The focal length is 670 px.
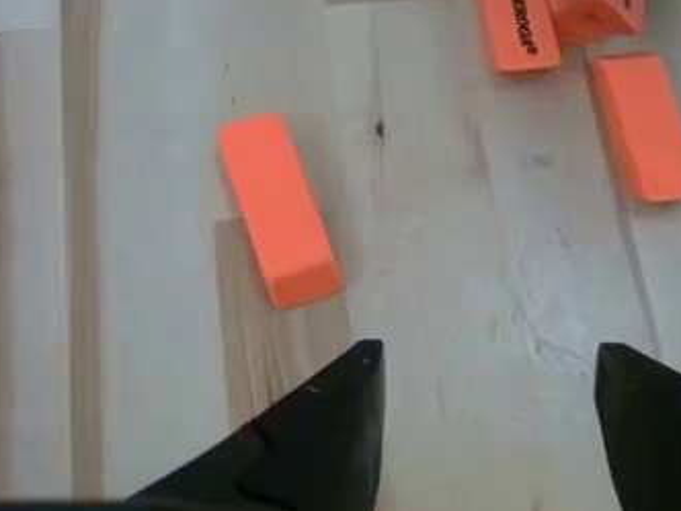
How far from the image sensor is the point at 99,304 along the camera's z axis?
208 mm

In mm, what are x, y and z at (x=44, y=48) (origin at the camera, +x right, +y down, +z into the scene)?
(-95, -67, 231)

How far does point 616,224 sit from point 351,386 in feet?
0.504

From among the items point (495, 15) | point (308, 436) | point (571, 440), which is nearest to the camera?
point (308, 436)

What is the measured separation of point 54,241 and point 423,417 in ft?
0.401

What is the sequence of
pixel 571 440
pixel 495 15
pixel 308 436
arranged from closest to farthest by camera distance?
pixel 308 436 < pixel 571 440 < pixel 495 15

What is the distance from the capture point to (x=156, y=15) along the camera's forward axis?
0.234 metres

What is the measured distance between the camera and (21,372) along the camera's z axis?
0.665 ft

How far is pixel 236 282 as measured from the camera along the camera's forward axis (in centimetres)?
20.8

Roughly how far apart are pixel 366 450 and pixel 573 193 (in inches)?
5.94

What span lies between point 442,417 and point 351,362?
4.13 inches

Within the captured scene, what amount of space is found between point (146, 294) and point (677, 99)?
18.7 cm

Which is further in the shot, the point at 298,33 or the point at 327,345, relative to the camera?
the point at 298,33

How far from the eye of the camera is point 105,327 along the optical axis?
0.206 m

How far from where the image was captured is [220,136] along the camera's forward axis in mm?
208

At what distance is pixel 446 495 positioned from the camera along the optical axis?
0.189 m

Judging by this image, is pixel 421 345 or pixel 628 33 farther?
pixel 628 33

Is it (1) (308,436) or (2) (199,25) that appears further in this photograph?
(2) (199,25)

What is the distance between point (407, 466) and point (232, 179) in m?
0.098

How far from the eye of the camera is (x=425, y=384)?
7.78 inches

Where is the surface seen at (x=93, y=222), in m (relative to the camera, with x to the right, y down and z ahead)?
(-0.074, -0.010, 0.214)

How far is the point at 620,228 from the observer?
0.209 metres

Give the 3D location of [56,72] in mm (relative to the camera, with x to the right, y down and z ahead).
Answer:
(-90, -59, 229)
